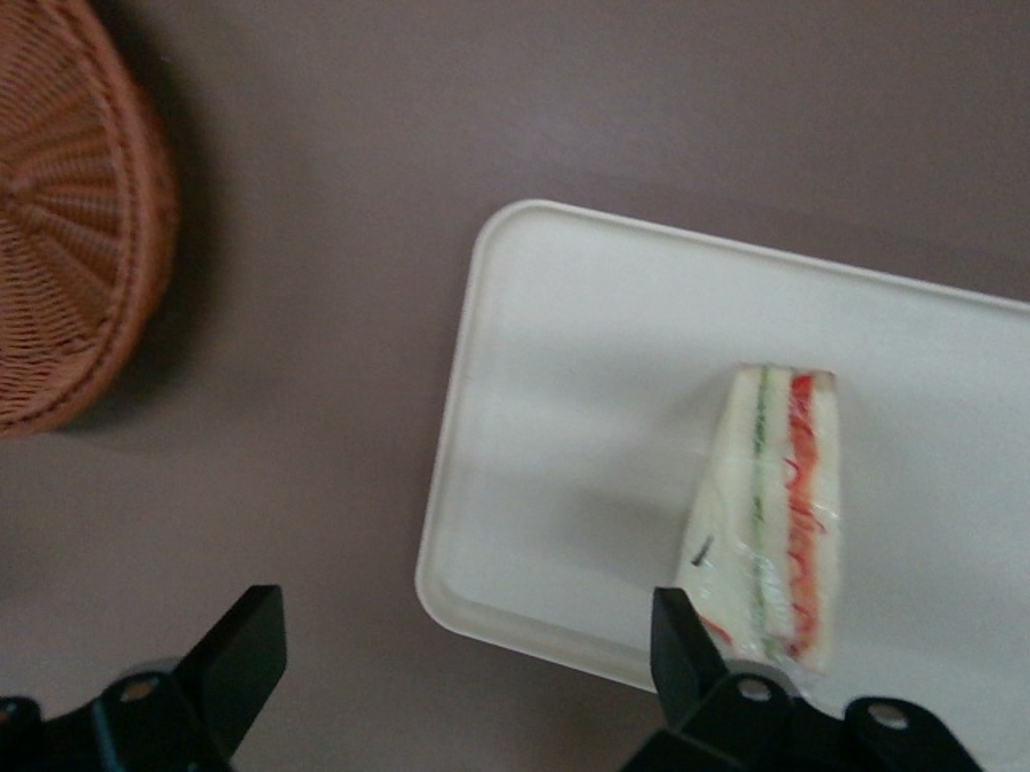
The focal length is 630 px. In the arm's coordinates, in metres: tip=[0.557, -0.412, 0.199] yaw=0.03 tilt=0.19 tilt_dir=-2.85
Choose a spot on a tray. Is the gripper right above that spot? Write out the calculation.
Tray: pixel (580, 404)
Where the gripper would land: (561, 413)
Offset right in the picture ≈ 0.011 m
Offset up in the picture ≈ 0.006 m
Picture right, in the arm's axes = (cos(yaw), sin(yaw)) = (cos(0.03), sin(0.03)) = (1.000, 0.030)
Picture up, in the arm's axes = (-sin(yaw), cos(yaw)) = (-0.030, 1.000)
Move = offset right * picture right + offset up * picture up = 0.011 * (1.000, 0.030) + 0.006 * (-0.030, 1.000) = (0.011, 0.006) m
Goal = tip + move = (0.557, -0.412) + (0.011, 0.006) = (0.568, -0.406) m
Length of the move = sqrt(0.011^2 + 0.006^2) = 0.013 m
Lined up (within 0.02 m)? 0.013 < 0.02, so yes
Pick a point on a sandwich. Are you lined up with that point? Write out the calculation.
Sandwich: pixel (771, 512)
Where the gripper would land: (561, 413)
Offset right in the picture ≈ 0.103 m
Offset up in the picture ≈ -0.026 m
Picture right, in the arm's axes = (cos(yaw), sin(yaw)) = (cos(0.03), sin(0.03)) = (1.000, 0.030)
Picture up, in the arm's axes = (-sin(yaw), cos(yaw)) = (-0.030, 1.000)
Move = offset right * picture right + offset up * picture up = 0.103 * (1.000, 0.030) + (-0.026) * (-0.030, 1.000) = (0.104, -0.023) m
Goal = tip + move = (0.557, -0.412) + (0.104, -0.023) = (0.661, -0.435) m
Length of the move = sqrt(0.104^2 + (-0.023)^2) = 0.107 m
Lined up (within 0.02 m)? 0.107 >= 0.02, so no
